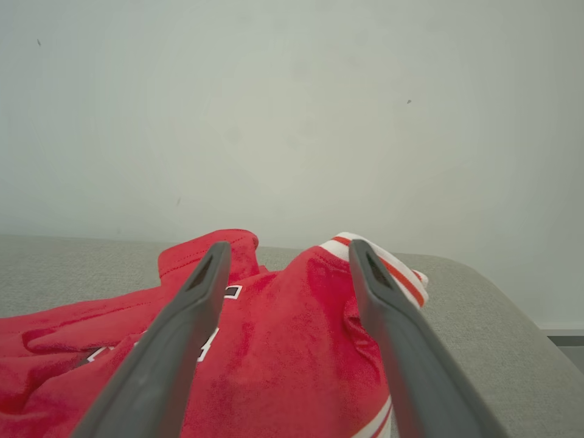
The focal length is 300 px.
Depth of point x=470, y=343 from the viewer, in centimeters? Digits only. 28.6
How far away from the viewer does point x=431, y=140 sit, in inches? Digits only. 20.3
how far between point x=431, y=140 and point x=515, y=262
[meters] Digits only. 0.334
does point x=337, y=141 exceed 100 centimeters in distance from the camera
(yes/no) No
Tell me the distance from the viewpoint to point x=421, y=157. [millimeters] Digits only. 526
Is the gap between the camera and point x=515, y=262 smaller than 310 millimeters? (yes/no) No
